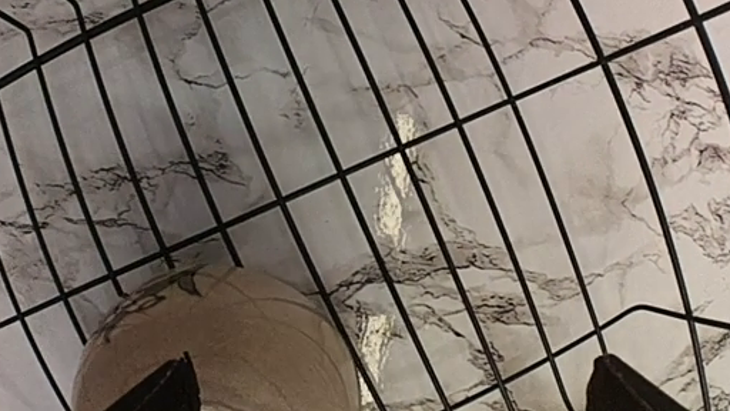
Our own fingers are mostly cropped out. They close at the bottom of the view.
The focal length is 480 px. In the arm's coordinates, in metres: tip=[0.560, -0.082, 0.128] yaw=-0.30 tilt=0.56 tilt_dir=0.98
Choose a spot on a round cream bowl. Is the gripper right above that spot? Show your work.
Round cream bowl: at (278, 380)
Where the gripper would land: (346, 287)
Error right in the image: about -0.028 m
Error up in the image: about -0.016 m
Image right, in the arm's axes = (cos(yaw), sin(yaw)) = (cos(-0.30), sin(-0.30)) = (0.955, -0.296)
Image up, in the arm's axes = (-sin(yaw), cos(yaw)) = (0.296, 0.955)
Move = error right * image right + error up * image up = -0.028 * (0.955, -0.296) + (-0.016) * (0.296, 0.955) = (-0.031, -0.007) m
New position = tip + move = (0.560, -0.082) + (-0.031, -0.007) = (0.529, -0.089) m
Length of the move = sqrt((-0.031)^2 + (-0.007)^2) = 0.032 m
Lined up (within 0.02 m)? 0.032 >= 0.02, so no
